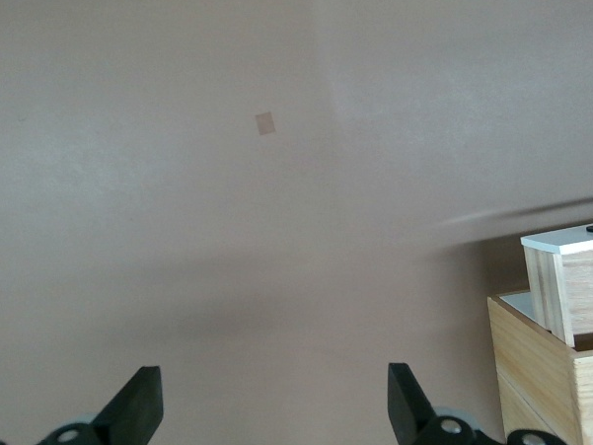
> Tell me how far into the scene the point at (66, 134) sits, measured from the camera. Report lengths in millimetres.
578 millimetres
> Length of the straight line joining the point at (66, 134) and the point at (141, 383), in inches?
22.2 inches
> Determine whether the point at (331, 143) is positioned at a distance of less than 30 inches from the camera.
Yes
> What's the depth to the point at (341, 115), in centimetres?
54.7 centimetres
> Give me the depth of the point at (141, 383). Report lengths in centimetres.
13.4 centimetres
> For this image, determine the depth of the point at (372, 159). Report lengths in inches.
21.7 inches
